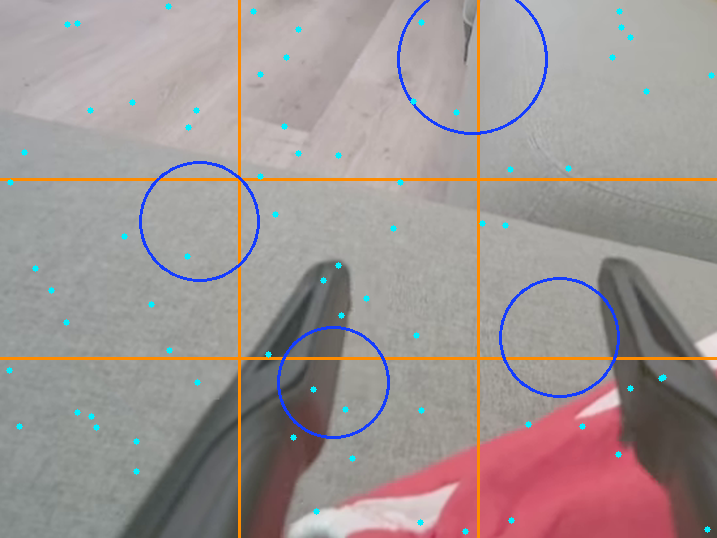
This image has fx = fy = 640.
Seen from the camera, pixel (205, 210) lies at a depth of 294 mm.
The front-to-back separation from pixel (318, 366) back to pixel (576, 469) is 91 mm.
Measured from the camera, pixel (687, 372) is 76 mm away.
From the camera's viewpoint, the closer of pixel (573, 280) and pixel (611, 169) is pixel (573, 280).
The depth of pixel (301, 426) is 84 mm.
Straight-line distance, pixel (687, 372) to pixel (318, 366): 48 mm.
